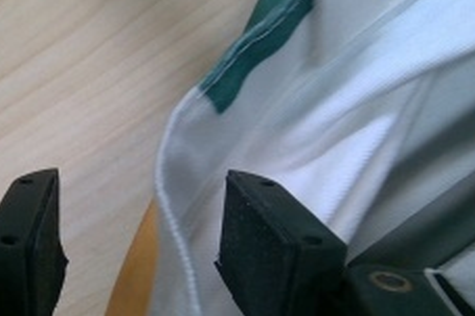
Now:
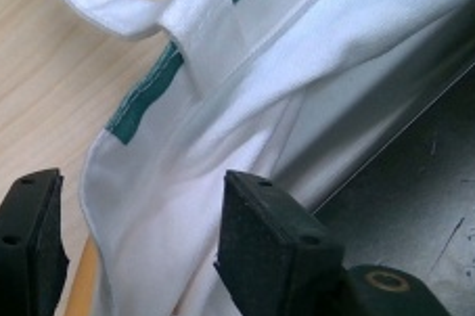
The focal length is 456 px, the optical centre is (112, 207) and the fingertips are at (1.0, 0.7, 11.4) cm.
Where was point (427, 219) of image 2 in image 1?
out of view
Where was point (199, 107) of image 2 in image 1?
[308, 78]
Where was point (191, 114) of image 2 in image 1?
[297, 85]
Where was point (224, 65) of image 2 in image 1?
[353, 23]
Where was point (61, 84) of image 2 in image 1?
[108, 43]
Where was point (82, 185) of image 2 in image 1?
[158, 162]
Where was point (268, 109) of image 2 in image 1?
[397, 89]
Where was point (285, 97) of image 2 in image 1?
[423, 74]
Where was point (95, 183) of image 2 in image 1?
[174, 161]
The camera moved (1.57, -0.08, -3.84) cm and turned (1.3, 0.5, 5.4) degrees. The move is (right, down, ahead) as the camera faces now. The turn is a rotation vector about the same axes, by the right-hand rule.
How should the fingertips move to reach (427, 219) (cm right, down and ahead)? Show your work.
Match in image 1: out of view, so can't triangulate
Estimated depth ≈ 17.1 cm
Right of the camera = (x − centre x) × depth / focal length = (427 − 112) × 17.1 / 456 = 11.8 cm
Down from the camera = (y − centre y) × depth / focal length = (219 − 207) × 17.1 / 456 = 0.5 cm
Offset = (right, down, depth) − fingertips = (11.8, 0.5, 17.1) − (1.0, 0.7, 11.4) = (10.8, -0.2, 5.7) cm
Between the fingers? no
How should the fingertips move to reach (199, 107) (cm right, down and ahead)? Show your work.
Match in image 1: (308, 78)
Lens distortion: small
With the camera's turn undone = (308, 78) rotated by (-1.3, -0.5, -5.4) degrees = (290, 72)
Disparity in x = 290 − 199 = 91 px
Pixels from centre = 290 − 112 = 178 px
Depth = (focal length × move right − pixels from centre × move ahead) / disparity = (456 × 1.57 − 178 × (-3.84)) / 91 = (715.92 − (-683.52)) / 91 = 1399.44 / 91 = 15.4 cm
Right of the camera = (x − centre x) × depth / focal length = (199 − 112) × 15.4 / 456 = 2.9 cm
Down from the camera = (y − centre y) × depth / focal length = (107 − 207) × 15.4 / 456 = -3.4 cm
Offset = (right, down, depth) − fingertips = (2.9, -3.4, 15.4) − (1.0, 0.7, 11.4) = (1.9, -4.1, 4.0) cm
Between the fingers? no
